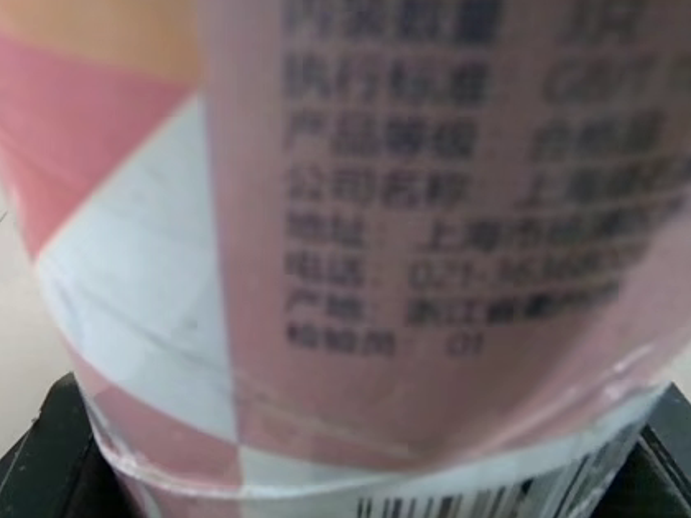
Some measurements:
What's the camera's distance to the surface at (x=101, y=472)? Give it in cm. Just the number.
6.3
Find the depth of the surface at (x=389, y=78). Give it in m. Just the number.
0.039
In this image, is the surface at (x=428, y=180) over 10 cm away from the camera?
no
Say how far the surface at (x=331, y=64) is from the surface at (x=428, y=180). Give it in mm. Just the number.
9
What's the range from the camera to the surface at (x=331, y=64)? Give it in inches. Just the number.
1.5
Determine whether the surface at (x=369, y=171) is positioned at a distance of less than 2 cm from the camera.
no
